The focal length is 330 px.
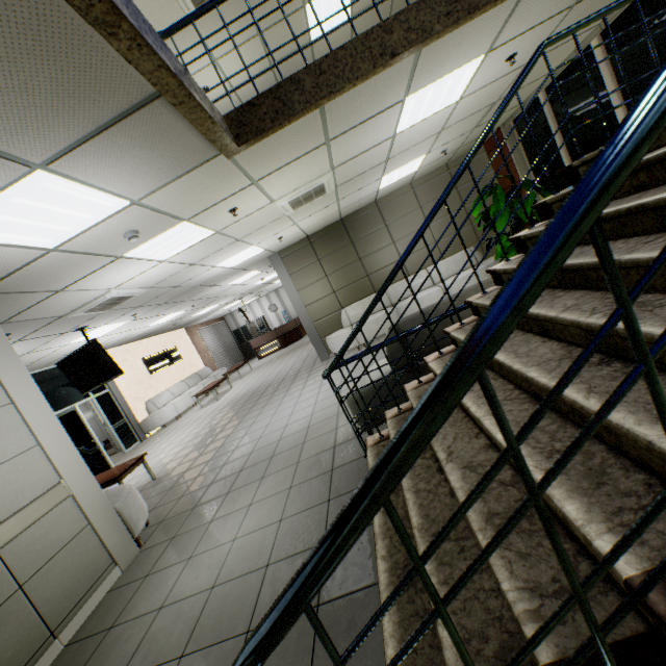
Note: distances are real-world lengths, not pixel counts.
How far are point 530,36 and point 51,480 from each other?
7101 mm

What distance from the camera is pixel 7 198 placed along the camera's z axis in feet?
7.74

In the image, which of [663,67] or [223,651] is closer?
[663,67]

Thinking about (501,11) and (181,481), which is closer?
(501,11)

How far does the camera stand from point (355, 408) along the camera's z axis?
144 inches

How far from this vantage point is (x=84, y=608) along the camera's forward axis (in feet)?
10.2

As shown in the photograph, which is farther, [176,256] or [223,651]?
[176,256]

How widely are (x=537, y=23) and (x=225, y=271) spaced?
7032 mm

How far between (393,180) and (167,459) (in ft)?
26.2

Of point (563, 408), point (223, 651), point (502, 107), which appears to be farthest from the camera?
point (502, 107)

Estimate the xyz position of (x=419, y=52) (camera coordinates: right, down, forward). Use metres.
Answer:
(0.81, -2.61, 3.10)

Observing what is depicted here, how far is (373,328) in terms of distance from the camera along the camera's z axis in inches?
332

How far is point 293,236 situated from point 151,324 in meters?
5.86

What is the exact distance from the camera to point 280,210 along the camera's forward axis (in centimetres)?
568

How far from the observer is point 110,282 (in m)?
5.08

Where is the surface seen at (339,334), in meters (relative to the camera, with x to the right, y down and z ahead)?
(0.18, 0.04, 8.62)

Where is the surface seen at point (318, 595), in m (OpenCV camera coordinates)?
(-0.09, 1.68, 2.12)

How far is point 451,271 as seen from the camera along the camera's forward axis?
8.70 meters

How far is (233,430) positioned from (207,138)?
5710mm

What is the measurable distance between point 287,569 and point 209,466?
350cm

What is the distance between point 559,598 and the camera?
1.04 metres

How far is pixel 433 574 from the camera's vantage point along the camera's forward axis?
4.92 feet

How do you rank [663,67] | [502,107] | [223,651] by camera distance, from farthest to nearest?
[502,107] > [223,651] > [663,67]
